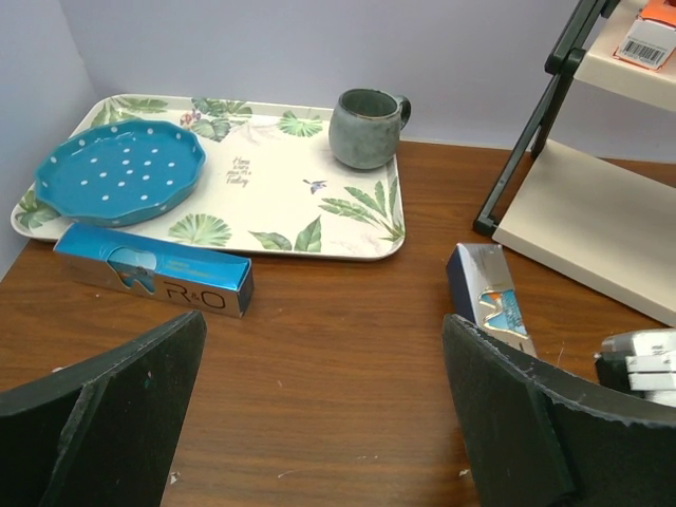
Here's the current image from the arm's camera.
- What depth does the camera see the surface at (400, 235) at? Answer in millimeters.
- 491 millimeters
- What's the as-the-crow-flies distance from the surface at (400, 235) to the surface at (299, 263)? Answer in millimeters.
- 125 millimeters
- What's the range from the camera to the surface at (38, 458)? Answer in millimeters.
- 66 millimeters
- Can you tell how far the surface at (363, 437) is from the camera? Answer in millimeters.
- 350 millimeters
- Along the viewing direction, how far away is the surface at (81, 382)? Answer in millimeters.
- 83 millimeters
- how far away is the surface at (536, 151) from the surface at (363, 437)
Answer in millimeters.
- 481 millimeters
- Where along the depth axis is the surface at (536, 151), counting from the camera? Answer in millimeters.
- 604 millimeters
